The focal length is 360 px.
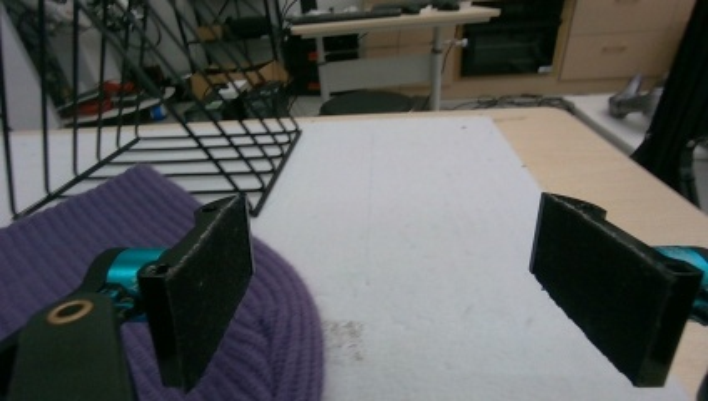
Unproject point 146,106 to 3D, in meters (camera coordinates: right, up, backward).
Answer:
(-1.512, 0.680, -2.622)

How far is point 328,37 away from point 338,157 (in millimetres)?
2410

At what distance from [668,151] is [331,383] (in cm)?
124.2

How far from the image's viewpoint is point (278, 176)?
0.305 metres

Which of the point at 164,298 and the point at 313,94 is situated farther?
the point at 313,94

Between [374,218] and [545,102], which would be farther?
[545,102]

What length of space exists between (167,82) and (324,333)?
3374mm

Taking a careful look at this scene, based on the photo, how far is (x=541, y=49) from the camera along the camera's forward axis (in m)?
2.407

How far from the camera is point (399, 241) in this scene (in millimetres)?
221

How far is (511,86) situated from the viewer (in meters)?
2.504

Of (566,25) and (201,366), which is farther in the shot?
(566,25)

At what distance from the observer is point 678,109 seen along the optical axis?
949mm

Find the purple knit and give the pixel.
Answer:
(102, 243)

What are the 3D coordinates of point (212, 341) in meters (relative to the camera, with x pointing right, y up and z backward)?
(-0.030, -0.031, -0.078)

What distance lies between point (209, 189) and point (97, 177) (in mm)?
124

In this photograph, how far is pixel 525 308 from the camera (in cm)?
17.1

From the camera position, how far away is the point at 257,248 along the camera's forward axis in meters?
0.193

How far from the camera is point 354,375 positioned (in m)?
0.148
